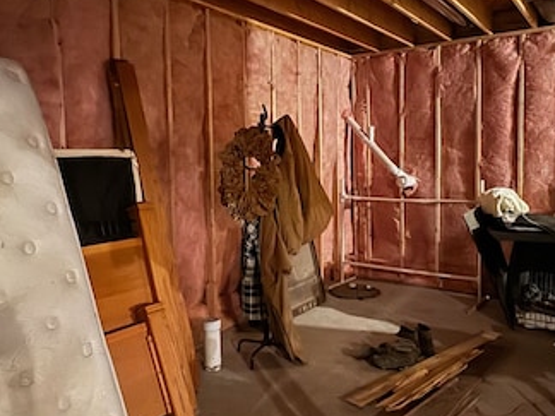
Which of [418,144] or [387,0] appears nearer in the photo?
[387,0]

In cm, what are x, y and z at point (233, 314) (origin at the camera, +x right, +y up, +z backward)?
(-34, -85, -380)

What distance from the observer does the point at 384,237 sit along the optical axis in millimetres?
5027

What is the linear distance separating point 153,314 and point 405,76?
3636 millimetres

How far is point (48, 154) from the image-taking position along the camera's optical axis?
1748mm

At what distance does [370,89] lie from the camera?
4.99 m

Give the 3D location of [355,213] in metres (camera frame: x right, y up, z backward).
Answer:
(0.89, -0.05, -5.19)

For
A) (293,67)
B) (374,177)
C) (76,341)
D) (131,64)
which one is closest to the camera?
(76,341)

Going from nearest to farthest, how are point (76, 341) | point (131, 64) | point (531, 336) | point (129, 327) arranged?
point (76, 341) < point (129, 327) < point (131, 64) < point (531, 336)

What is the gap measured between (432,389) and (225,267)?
177 centimetres

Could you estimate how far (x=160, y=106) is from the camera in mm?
3127

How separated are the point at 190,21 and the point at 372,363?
8.72 feet

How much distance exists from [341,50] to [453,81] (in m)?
1.20

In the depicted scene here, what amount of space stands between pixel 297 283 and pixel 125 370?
2.08m

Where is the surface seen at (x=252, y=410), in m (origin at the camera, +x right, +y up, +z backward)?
(-0.13, -1.08, -2.55)

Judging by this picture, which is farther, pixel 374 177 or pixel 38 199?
pixel 374 177

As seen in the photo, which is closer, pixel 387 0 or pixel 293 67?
pixel 387 0

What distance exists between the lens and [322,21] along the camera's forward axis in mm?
3888

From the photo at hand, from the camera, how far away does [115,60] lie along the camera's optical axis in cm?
282

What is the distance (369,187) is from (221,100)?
216cm

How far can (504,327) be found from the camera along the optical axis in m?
3.68

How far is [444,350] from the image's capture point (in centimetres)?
323

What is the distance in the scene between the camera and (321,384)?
2798mm
